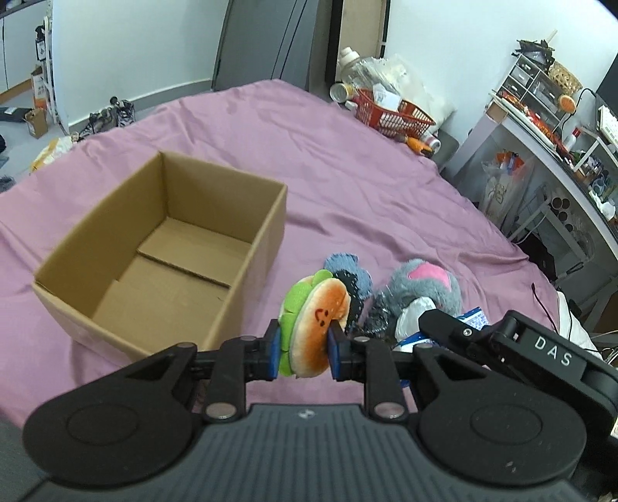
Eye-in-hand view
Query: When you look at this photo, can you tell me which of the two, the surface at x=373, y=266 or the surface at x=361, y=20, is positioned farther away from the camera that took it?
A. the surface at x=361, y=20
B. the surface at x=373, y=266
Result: A. the surface at x=361, y=20
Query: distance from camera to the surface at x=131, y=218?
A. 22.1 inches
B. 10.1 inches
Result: B. 10.1 inches
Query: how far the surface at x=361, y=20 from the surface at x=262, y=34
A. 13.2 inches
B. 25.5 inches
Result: B. 25.5 inches
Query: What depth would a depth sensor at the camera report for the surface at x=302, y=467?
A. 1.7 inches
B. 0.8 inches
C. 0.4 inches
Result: A. 1.7 inches
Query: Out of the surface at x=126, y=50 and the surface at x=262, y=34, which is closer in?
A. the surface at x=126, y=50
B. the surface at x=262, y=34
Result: A. the surface at x=126, y=50
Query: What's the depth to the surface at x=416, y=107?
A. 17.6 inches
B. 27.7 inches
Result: B. 27.7 inches
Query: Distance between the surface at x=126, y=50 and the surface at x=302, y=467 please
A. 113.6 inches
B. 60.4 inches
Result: B. 60.4 inches
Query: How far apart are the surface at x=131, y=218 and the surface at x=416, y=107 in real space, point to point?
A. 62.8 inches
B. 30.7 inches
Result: B. 30.7 inches
